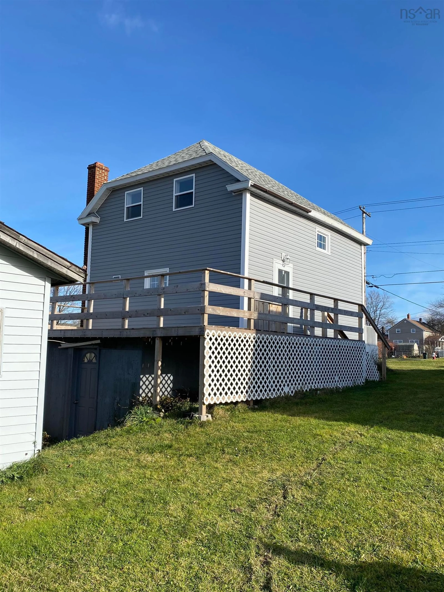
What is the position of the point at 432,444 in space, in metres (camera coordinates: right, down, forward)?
(3.12, 2.19, 6.66)

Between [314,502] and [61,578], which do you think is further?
[314,502]

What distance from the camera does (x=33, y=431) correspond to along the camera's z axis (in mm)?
6852

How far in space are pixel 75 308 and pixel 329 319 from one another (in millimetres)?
9125

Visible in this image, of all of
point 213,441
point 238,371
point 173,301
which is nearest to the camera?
point 213,441

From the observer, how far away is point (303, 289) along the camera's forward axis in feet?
50.5

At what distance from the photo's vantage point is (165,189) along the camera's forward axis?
49.9ft

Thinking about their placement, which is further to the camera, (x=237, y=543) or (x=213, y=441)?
(x=213, y=441)

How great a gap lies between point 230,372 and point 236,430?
162 centimetres

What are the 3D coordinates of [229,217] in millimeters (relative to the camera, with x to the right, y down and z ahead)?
(210, -2333, 13312)

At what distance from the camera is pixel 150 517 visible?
449 centimetres

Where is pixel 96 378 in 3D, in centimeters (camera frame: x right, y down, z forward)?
(-320, 209, 1148)

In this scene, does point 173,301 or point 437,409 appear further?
point 173,301

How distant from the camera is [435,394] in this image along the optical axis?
11461 mm

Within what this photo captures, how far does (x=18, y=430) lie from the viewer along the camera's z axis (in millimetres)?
6684

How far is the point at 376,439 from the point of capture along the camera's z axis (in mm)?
6984

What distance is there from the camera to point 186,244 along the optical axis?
14312 mm

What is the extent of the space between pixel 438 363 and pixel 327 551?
110 feet

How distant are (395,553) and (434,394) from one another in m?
8.92

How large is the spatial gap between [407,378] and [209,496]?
1312 centimetres

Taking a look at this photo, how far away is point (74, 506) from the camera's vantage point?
4.87m

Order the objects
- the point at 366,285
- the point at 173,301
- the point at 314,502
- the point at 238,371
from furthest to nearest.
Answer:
the point at 366,285 → the point at 173,301 → the point at 238,371 → the point at 314,502

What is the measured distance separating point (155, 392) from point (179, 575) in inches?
234
